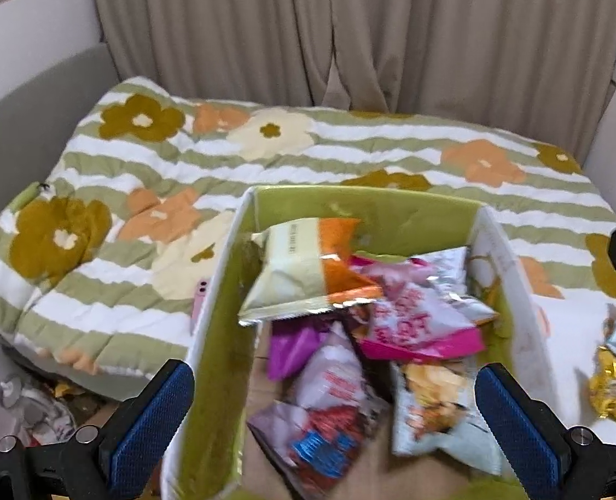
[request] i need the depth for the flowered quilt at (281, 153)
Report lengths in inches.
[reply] approximately 39.5 in
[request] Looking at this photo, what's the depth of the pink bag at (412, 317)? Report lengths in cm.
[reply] approximately 25.1 cm
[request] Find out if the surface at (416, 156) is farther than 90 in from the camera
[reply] no
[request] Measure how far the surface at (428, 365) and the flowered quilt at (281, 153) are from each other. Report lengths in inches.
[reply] approximately 34.4 in
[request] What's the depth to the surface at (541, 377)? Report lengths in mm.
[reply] approximately 201 mm
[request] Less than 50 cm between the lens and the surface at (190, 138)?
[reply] no
